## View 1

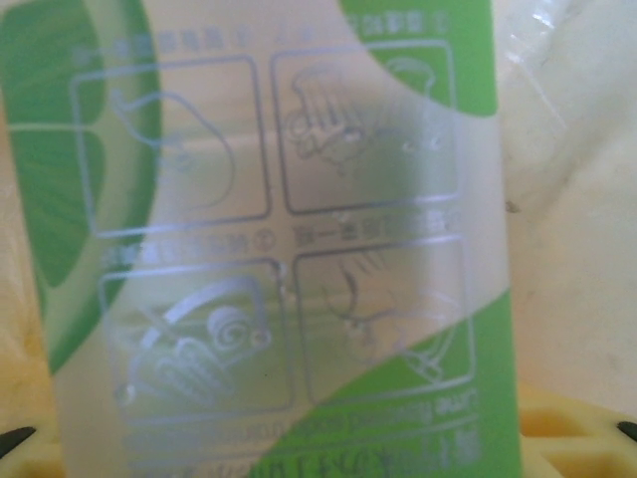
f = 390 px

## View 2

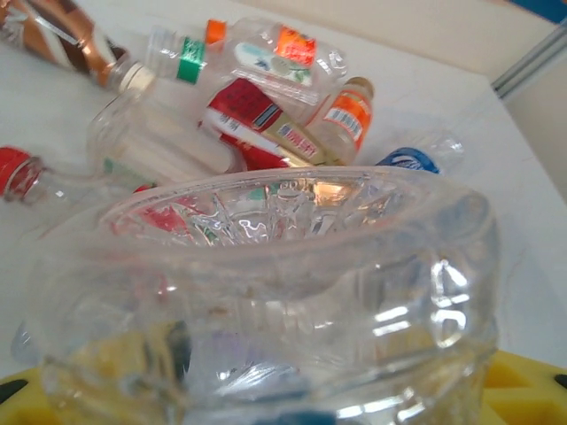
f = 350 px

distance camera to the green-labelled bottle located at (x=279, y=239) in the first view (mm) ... 52
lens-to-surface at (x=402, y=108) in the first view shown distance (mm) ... 52
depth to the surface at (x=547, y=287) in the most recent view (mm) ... 442
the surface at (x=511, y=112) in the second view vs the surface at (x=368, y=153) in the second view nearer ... surface at (x=368, y=153) in the second view
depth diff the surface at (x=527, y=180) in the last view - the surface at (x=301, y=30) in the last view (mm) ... 75
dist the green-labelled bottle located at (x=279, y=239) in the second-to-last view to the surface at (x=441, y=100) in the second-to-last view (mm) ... 29
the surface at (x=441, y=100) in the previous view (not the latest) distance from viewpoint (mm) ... 53
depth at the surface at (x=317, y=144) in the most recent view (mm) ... 288
